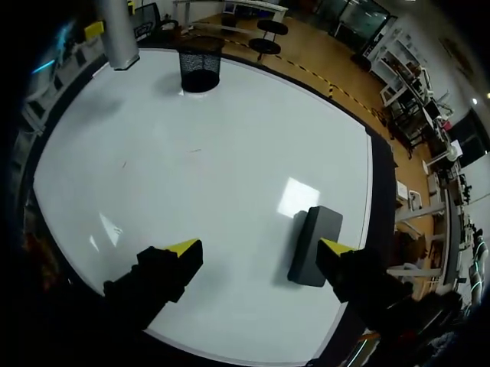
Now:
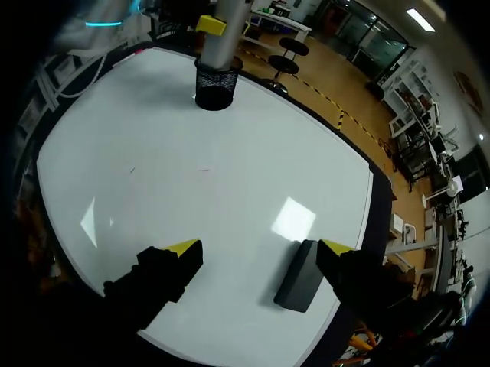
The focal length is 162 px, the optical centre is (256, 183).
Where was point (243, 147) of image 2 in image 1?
[235, 124]
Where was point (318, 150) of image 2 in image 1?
[312, 119]
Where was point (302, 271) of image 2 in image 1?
[313, 241]
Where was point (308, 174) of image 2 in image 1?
[305, 144]
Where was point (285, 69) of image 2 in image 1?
[267, 50]
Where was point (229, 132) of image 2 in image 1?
[219, 112]
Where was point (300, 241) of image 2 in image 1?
[306, 211]
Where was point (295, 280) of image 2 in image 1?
[308, 252]
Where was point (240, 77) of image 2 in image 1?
[223, 59]
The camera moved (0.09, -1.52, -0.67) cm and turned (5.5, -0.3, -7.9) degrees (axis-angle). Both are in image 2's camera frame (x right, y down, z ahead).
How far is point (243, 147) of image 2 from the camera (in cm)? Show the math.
Match in image 1: (235, 124)
Lens distortion: small
With the camera's turn undone = (235, 124) rotated by (-5.5, 0.3, 7.9) degrees = (243, 139)
Parallax in y = 139 - 147 = -8 px, too small to triangulate
Depth ~ 28.1 cm
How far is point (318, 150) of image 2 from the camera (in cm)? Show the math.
Match in image 1: (312, 119)
Lens distortion: too large to triangulate
Depth ~ 33.1 cm
